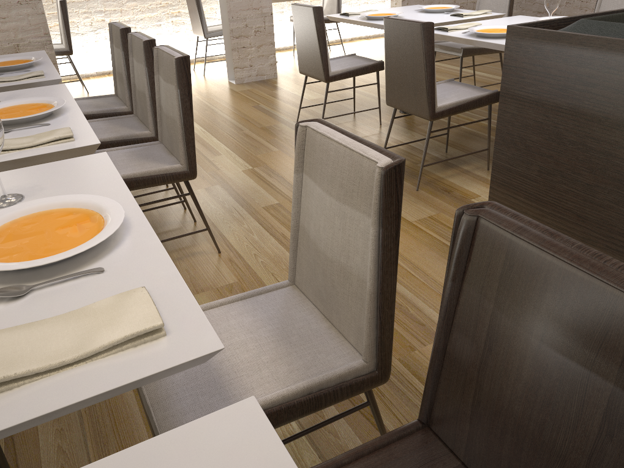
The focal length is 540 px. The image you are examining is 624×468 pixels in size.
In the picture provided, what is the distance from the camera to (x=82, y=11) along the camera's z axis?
19.6ft

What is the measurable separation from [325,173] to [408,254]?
1.34 m

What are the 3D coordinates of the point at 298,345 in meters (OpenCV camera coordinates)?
(-0.03, 0.25, 1.24)

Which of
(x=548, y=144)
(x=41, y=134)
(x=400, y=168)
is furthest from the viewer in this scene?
(x=548, y=144)

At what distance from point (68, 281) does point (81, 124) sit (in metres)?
1.06

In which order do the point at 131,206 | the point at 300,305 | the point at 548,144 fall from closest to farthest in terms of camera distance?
the point at 131,206 → the point at 300,305 → the point at 548,144

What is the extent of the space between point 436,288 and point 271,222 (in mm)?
968

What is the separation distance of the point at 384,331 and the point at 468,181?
219 centimetres

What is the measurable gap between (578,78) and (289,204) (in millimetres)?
1616

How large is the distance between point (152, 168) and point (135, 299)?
150 centimetres

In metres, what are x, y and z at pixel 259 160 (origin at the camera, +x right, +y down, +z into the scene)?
(-0.35, -0.49, 3.60)

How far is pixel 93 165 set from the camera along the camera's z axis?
4.88ft

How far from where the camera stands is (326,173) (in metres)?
1.19

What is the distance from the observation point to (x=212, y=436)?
656 mm

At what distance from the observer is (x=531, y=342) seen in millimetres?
758

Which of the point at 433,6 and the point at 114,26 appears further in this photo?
the point at 433,6

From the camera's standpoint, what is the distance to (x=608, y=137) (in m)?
1.72

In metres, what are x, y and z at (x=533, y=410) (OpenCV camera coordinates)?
(0.31, 0.25, 0.78)

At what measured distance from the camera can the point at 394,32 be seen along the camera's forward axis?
288cm

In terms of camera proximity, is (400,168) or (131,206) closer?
(400,168)

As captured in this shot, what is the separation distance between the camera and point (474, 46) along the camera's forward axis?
4299 mm

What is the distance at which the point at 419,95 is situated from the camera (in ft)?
9.47

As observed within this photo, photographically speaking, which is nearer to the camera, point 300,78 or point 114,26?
point 114,26
